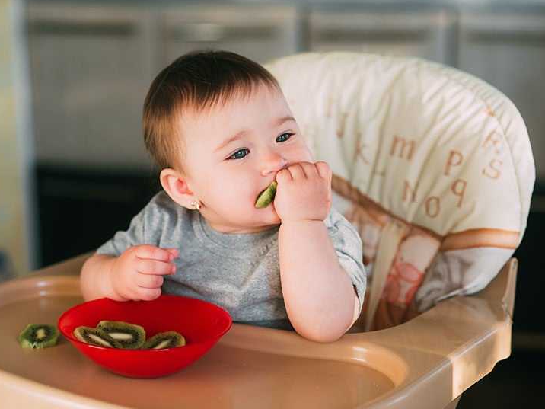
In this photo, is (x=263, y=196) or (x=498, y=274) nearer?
(x=263, y=196)

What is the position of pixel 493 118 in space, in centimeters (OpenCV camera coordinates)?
(31, -12, 105)

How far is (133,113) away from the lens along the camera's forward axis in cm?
246

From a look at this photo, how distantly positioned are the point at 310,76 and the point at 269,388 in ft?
2.02

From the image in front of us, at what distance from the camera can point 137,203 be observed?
8.18ft

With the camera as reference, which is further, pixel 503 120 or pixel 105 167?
pixel 105 167

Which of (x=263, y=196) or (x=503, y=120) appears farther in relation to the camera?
(x=503, y=120)

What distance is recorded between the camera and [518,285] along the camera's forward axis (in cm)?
222

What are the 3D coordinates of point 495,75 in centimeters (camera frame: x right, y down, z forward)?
(65, -38, 216)

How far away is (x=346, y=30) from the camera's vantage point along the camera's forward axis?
223 cm

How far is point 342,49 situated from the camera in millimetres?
2250

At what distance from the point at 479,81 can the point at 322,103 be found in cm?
25

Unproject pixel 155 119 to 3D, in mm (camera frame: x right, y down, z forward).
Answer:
(-153, -112, 970)

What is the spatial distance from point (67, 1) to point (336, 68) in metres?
1.51

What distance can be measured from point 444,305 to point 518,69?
1.38 metres

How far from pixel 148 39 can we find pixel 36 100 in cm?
48

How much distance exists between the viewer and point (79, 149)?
2547 millimetres

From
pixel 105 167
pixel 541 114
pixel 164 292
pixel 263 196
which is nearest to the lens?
pixel 263 196

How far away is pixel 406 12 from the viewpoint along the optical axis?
219 cm

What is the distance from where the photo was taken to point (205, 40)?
7.74 ft

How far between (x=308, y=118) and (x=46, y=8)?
158 centimetres

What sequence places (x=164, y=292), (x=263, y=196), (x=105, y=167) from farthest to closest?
(x=105, y=167) > (x=164, y=292) > (x=263, y=196)

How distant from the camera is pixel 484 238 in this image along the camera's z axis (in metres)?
1.02
